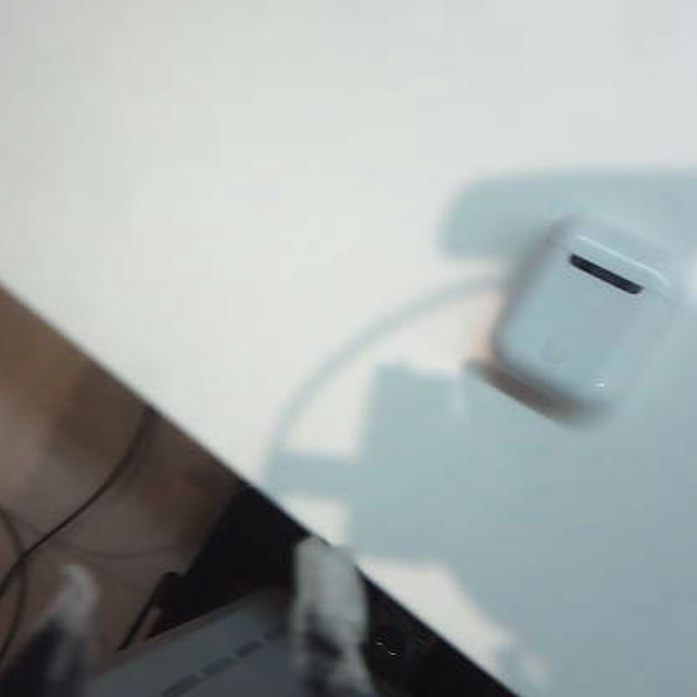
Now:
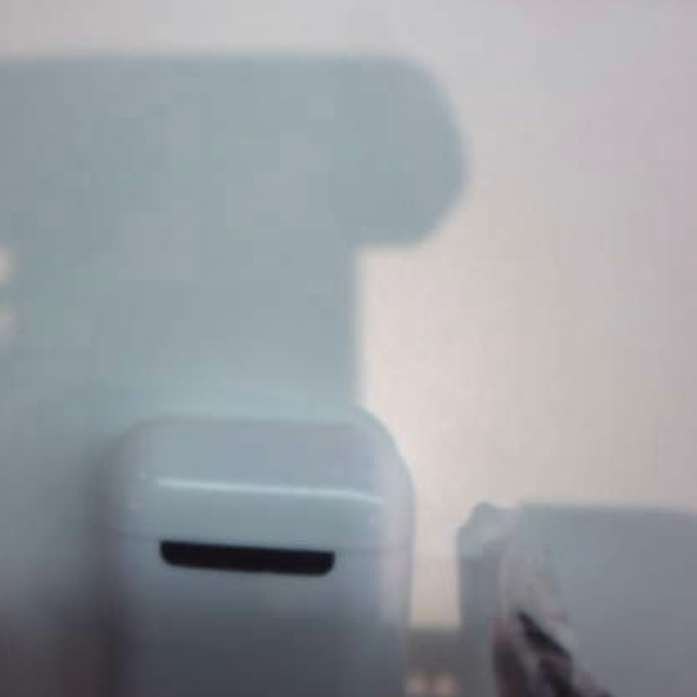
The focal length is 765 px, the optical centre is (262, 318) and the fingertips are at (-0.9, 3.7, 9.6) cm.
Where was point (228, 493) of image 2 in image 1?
[607, 250]
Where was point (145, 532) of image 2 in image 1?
[567, 248]
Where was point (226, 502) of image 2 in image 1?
[605, 252]
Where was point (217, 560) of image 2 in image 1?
[590, 271]
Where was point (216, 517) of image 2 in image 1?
[598, 255]
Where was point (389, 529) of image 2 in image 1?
[668, 294]
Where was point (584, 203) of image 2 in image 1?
out of view
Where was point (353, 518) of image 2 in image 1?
[654, 280]
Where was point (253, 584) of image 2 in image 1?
[600, 286]
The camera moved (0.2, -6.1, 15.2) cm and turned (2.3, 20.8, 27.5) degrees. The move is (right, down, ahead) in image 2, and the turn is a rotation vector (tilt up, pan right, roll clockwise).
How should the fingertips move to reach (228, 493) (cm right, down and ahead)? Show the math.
Same point in image 1: (607, 250)
Lens distortion: small
With the camera's turn undone = (607, 250) rotated by (-2.3, -20.8, -27.5) degrees = (261, 208)
Disparity in y = 208 - 493 = -285 px
Pixels from centre = 208 - 318 = -110 px
Depth = (focal length * move down - pixels from centre * move ahead) / disparity = (765 * (-6.1) - (-110) * 15.2) / (-285) = (-4666.5 - (-1672)) / (-285) = -2994.5 / (-285) = 10.5 cm
Right of the camera = (x - centre x) * depth / focal length = (228 - 262) * 10.5 / 765 = -0.5 cm
Down from the camera = (y - centre y) * depth / focal length = (493 - 318) * 10.5 / 765 = 2.4 cm
Offset = (right, down, depth) - fingertips = (-0.5, 2.4, 10.5) - (-0.9, 3.7, 9.6) = (0.4, -1.3, 0.9) cm
Between the fingers? maybe
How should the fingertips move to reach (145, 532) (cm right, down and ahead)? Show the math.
Same point in image 1: (567, 248)
Lens distortion: small
With the camera's turn undone = (567, 248) rotated by (-2.3, -20.8, -27.5) degrees = (230, 221)
Disparity in y = 221 - 532 = -311 px
Pixels from centre = 221 - 318 = -97 px
Depth = (focal length * move down - pixels from centre * move ahead) / disparity = (765 * (-6.1) - (-97) * 15.2) / (-311) = (-4666.5 - (-1474.4)) / (-311) = -3192.1 / (-311) = 10.3 cm
Right of the camera = (x - centre x) * depth / focal length = (145 - 262) * 10.3 / 765 = -1.6 cm
Down from the camera = (y - centre y) * depth / focal length = (532 - 318) * 10.3 / 765 = 2.9 cm
Offset = (right, down, depth) - fingertips = (-1.6, 2.9, 10.3) - (-0.9, 3.7, 9.6) = (-0.7, -0.8, 0.7) cm
Between the fingers? maybe
